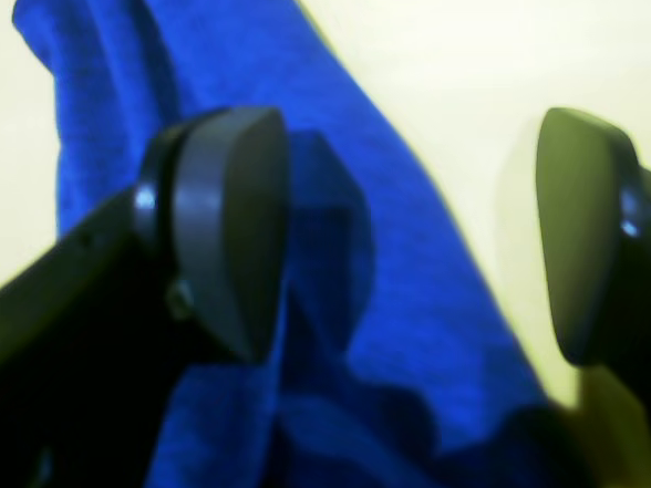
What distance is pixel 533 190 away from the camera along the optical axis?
11.2 centimetres

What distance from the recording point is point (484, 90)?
0.389 ft

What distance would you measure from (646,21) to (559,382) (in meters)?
0.069

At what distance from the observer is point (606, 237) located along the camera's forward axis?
7.6 cm

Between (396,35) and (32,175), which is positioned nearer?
(396,35)

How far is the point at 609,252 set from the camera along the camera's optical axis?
0.246ft

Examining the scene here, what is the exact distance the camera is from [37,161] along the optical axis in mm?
176

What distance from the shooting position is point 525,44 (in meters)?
0.114

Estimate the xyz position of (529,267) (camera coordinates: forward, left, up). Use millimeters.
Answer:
(107, -37, -4)

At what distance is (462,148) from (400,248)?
26mm

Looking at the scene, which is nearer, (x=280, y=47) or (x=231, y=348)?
(x=231, y=348)

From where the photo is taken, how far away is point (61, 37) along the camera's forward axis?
0.148 m

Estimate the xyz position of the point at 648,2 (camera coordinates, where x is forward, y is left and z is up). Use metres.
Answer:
(0.103, -0.061, 0.046)

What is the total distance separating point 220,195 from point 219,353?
0.026 meters

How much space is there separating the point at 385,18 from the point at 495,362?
7.6 centimetres

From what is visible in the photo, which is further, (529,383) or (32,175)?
(32,175)

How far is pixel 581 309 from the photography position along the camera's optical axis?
0.274 feet

